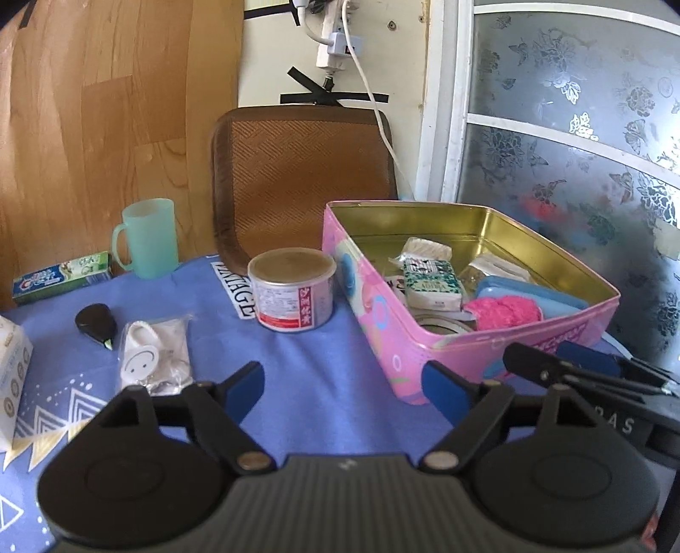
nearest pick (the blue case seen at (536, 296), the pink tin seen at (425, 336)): The pink tin.
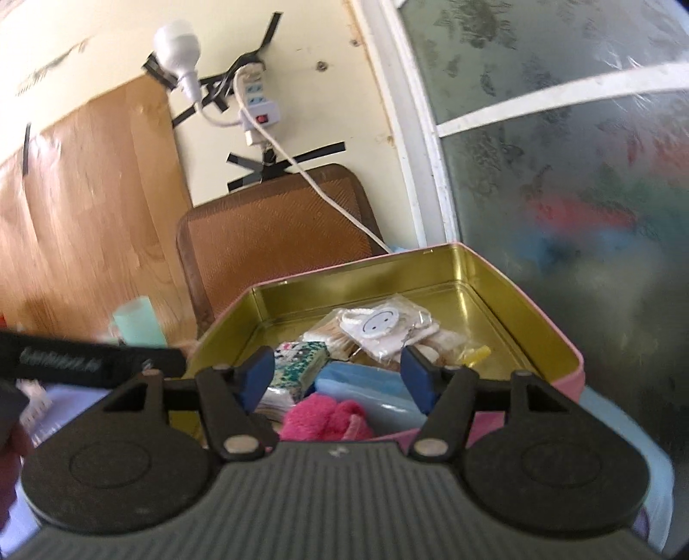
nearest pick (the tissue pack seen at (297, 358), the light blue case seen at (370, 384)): The light blue case.
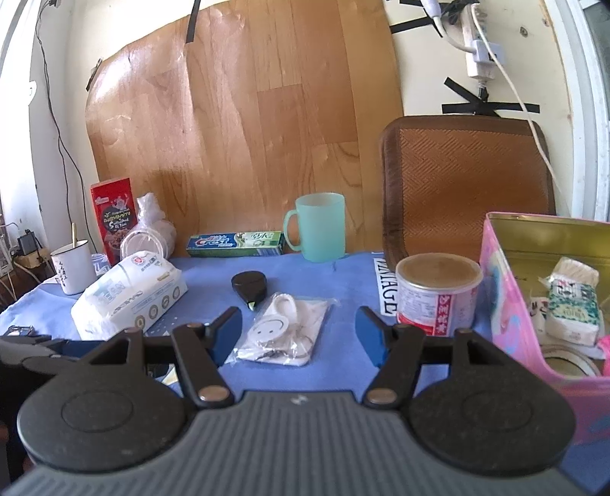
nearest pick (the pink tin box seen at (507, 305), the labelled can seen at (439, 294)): The pink tin box.
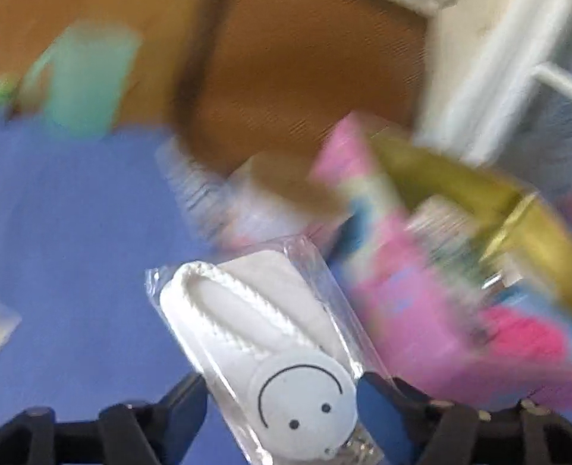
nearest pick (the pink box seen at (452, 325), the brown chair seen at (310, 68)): The pink box.
